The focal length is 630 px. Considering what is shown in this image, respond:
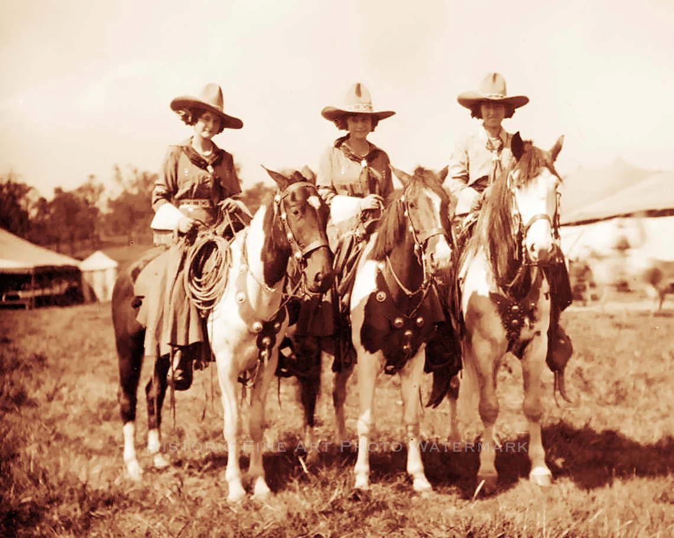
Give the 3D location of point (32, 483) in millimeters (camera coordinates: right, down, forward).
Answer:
(-2541, 1792, 5234)

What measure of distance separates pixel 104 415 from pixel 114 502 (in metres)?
2.87

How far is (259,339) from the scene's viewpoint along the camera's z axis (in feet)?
17.4

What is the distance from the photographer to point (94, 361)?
10.9 meters

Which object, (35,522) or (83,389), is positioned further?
(83,389)

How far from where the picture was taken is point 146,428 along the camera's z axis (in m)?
7.80

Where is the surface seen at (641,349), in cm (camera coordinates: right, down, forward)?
(418, 111, 860)

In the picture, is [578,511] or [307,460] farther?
[307,460]

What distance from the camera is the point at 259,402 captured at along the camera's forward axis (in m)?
5.60

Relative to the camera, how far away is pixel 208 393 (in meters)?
9.55

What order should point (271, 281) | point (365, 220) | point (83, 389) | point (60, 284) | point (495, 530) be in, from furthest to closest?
point (60, 284), point (83, 389), point (365, 220), point (271, 281), point (495, 530)

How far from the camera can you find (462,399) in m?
6.27

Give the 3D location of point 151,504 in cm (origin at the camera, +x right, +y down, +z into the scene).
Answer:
(-151, 192, 513)

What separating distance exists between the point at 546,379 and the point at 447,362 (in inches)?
163

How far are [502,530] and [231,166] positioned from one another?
4008 millimetres

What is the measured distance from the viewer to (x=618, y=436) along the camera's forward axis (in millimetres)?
6824

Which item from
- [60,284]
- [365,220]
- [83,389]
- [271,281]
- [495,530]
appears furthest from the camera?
[60,284]

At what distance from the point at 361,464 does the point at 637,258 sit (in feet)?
9.27

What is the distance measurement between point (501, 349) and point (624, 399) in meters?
3.11

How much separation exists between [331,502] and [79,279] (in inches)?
393

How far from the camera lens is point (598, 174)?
679cm

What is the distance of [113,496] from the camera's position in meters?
5.18

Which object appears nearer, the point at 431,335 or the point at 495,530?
the point at 495,530
